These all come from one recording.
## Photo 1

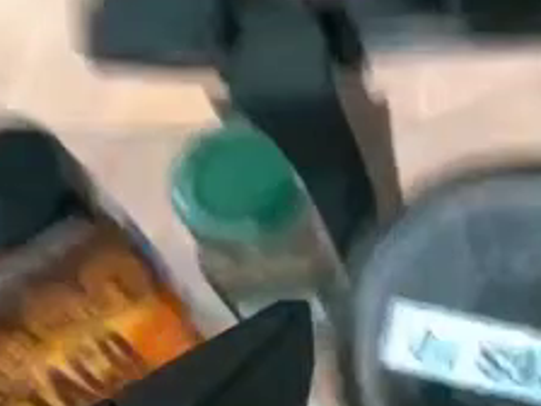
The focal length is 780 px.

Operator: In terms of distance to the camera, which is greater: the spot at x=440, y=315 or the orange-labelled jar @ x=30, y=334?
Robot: the orange-labelled jar @ x=30, y=334
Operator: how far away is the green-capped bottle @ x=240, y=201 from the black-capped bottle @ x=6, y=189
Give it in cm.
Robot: 7.0 centimeters
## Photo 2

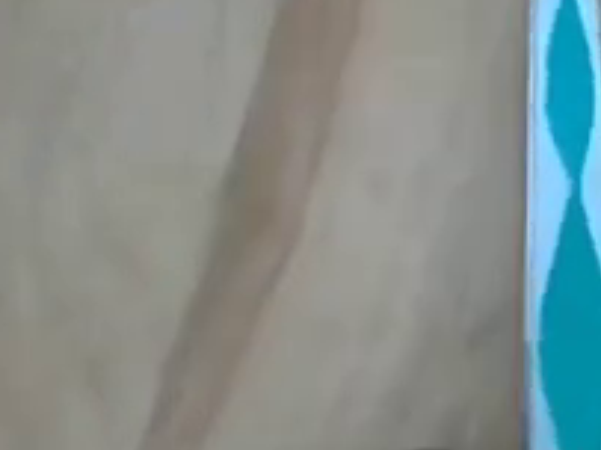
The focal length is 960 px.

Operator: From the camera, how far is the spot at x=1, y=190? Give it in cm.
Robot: 9.8 centimeters
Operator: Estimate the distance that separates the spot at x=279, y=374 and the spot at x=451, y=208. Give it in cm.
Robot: 2.3 centimeters
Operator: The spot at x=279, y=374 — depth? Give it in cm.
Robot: 9.3 centimeters
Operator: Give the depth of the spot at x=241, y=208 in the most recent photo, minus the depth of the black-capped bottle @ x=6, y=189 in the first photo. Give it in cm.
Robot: -16.4 centimeters
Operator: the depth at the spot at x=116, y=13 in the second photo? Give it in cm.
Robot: 10.2 centimeters
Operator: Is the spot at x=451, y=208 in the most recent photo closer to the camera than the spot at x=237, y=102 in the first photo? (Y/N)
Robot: Y
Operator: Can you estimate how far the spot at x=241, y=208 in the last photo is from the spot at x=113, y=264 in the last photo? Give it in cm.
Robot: 1.3 centimeters
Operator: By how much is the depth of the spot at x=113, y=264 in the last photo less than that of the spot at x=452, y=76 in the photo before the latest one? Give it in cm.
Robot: 28.6 centimeters
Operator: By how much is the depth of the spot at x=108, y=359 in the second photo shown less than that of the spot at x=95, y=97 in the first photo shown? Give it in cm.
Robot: 33.7 centimeters
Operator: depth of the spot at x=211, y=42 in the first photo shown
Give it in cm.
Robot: 17.0 centimeters
